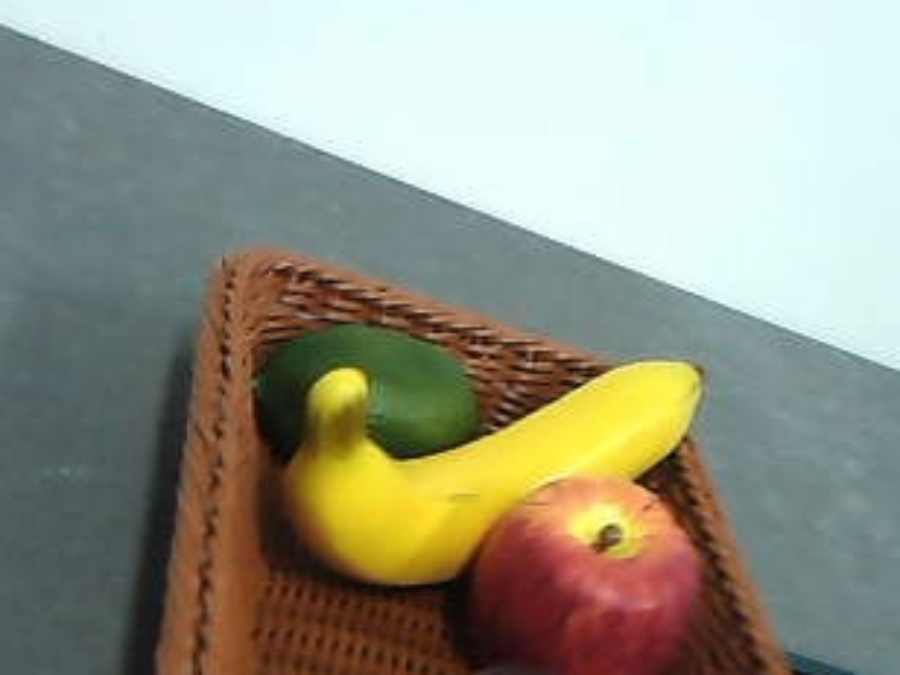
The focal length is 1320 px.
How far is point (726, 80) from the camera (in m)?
0.753
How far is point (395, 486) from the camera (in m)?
0.402
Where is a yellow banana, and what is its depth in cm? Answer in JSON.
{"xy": [486, 483], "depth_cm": 43.9}
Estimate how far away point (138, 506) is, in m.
0.436
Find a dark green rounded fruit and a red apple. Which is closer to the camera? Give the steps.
Dark green rounded fruit: pixel (390, 384), depth ≈ 45.9 cm
Red apple: pixel (588, 582), depth ≈ 38.8 cm
Compare the depths: 38.8 < 45.9
Closer to the camera: red apple
